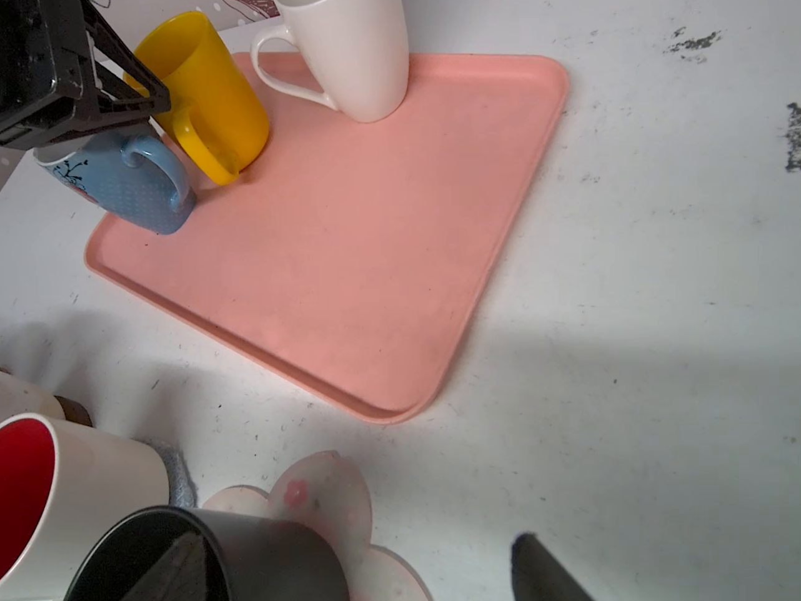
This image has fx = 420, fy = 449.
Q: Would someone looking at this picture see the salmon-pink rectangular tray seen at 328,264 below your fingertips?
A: No.
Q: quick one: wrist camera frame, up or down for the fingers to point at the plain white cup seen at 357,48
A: Up.
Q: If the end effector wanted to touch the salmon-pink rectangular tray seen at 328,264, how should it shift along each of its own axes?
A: Using the gripper's own axes, the move from the fingertips to the salmon-pink rectangular tray seen at 328,264 is 18 mm left, 20 mm down and 227 mm forward.
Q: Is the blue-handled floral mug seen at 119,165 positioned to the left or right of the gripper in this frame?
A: For the blue-handled floral mug seen at 119,165, it's left.
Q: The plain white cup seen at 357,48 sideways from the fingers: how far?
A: Just about 3 mm right.
